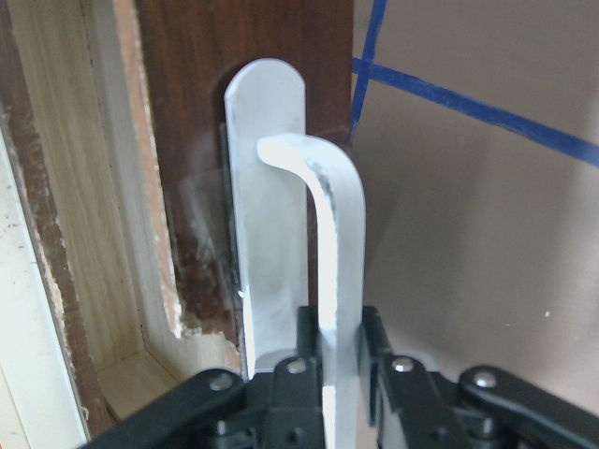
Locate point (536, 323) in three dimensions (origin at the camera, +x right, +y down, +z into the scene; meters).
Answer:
(0.136, 0.059, 0.259)

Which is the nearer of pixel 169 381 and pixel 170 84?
pixel 170 84

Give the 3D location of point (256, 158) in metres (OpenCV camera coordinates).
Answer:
(-0.014, -0.019, 0.126)

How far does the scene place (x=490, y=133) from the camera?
246 millimetres

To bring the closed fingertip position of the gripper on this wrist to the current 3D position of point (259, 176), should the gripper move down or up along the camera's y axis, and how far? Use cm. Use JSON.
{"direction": "up", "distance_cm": 5.2}

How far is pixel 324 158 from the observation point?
0.12 meters

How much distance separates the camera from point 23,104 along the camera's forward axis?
18.6cm

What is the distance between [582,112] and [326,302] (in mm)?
172

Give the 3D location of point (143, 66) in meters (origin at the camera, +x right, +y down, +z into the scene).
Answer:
(-0.039, -0.037, 0.103)

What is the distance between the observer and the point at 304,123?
0.13 meters

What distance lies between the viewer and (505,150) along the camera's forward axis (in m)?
0.24

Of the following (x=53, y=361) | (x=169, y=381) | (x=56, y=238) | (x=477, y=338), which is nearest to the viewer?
(x=56, y=238)

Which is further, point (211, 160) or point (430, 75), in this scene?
point (430, 75)

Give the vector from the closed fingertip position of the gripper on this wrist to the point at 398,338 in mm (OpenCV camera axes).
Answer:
(60, 51, 183)

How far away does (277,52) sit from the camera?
12.6cm

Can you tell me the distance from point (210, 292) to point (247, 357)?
33 millimetres

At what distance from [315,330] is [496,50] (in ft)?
0.60

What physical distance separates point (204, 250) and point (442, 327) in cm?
23.0

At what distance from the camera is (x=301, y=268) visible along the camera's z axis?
150 mm

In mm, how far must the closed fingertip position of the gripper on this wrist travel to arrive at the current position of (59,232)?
144

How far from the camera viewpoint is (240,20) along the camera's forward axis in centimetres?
11.6

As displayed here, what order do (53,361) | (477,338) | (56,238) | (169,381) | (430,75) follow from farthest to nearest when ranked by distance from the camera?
(169,381)
(477,338)
(430,75)
(53,361)
(56,238)

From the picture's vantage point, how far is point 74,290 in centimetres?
22.2

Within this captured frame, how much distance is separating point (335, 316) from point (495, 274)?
0.18 m

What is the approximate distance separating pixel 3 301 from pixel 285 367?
6.71 inches

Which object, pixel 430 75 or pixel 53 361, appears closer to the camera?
pixel 53 361

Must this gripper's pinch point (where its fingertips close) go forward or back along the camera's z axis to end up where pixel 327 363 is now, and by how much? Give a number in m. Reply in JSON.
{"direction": "back", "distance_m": 0.025}
